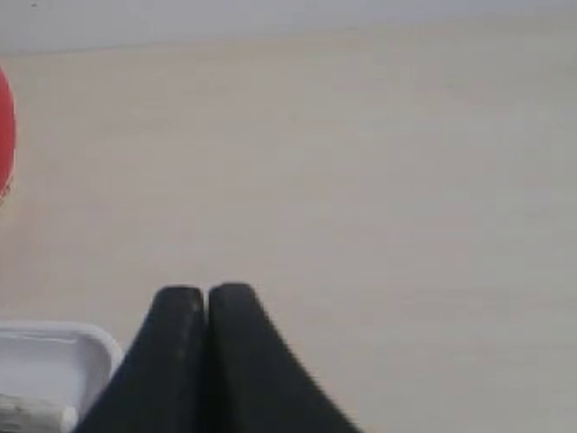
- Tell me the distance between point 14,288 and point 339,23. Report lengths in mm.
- 383 mm.
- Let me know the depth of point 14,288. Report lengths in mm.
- 426 mm.
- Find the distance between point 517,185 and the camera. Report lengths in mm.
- 505 mm.
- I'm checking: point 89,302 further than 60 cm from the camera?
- No.
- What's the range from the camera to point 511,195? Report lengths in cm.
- 49.7 cm.
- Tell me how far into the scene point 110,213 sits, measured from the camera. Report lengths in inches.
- 19.0 in.
